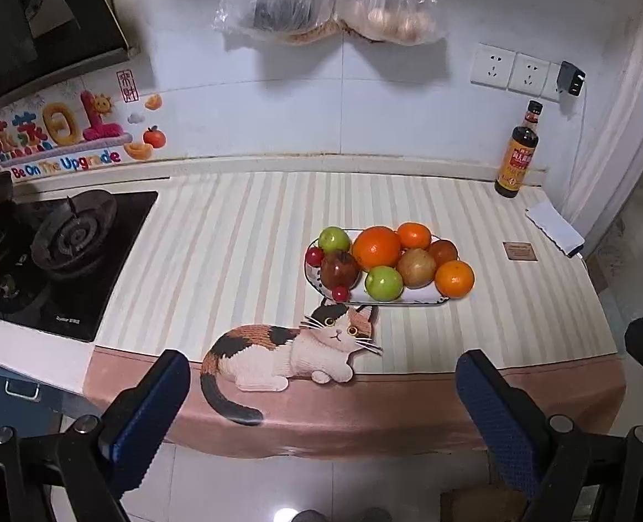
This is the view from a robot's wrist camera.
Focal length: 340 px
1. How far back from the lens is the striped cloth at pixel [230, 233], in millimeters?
Approx. 656 mm.
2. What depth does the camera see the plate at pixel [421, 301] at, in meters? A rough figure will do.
Approx. 0.53 m.
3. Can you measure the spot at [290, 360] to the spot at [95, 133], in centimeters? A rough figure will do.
Approx. 73 cm.
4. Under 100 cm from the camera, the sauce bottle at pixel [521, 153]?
Yes.
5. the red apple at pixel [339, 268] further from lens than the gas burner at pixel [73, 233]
No.
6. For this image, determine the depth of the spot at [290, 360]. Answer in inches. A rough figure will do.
Approx. 19 in.
